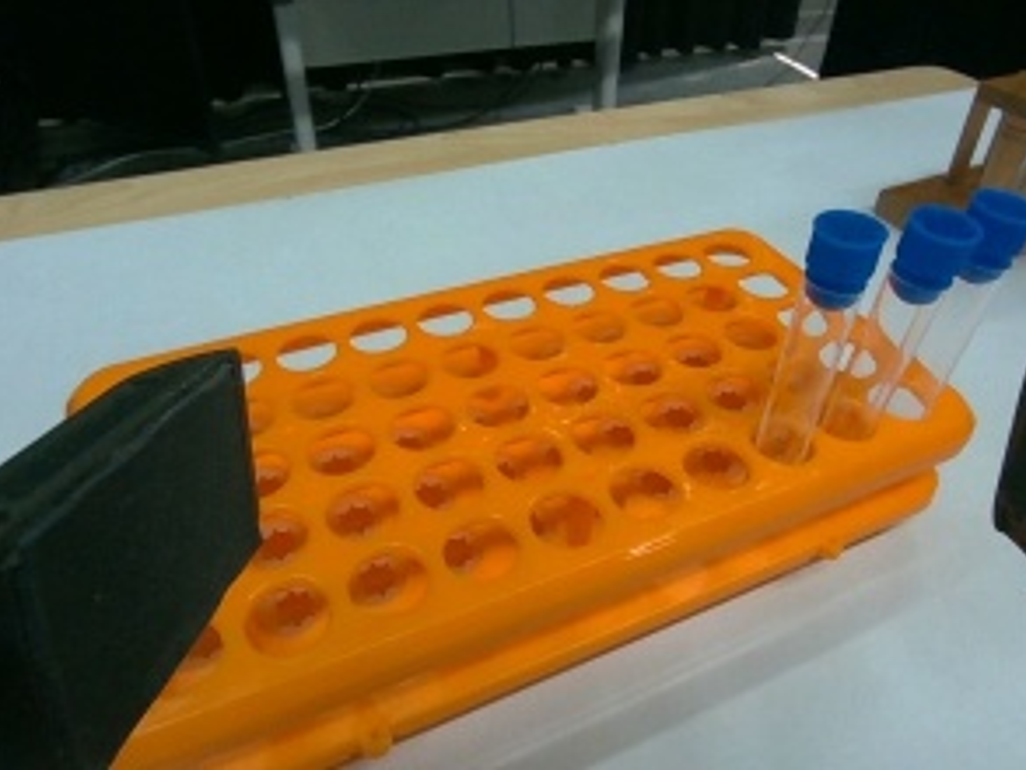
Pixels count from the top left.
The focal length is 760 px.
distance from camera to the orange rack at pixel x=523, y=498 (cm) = 19.2
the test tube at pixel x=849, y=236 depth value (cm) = 17.0
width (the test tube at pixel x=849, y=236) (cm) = 1.4
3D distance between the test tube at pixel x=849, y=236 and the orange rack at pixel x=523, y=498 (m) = 0.099
